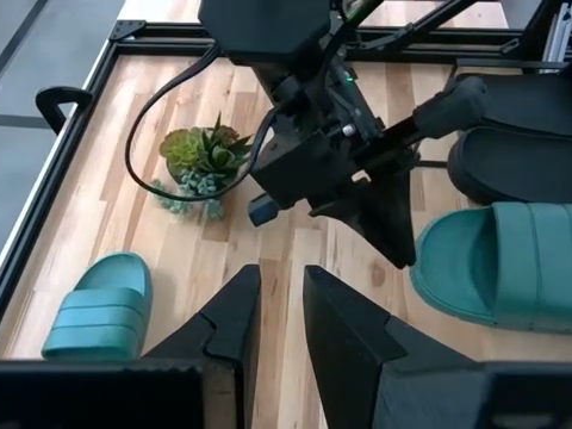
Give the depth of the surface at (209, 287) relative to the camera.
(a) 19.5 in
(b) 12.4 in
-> a
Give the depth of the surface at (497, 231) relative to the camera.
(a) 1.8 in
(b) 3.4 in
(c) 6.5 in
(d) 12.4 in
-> d
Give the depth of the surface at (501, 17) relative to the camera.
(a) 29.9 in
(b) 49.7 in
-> a
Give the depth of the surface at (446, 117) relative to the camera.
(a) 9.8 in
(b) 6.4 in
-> a
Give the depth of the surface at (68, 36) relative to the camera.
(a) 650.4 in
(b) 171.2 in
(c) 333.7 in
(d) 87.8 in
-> d
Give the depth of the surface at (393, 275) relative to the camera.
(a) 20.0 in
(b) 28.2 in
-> a
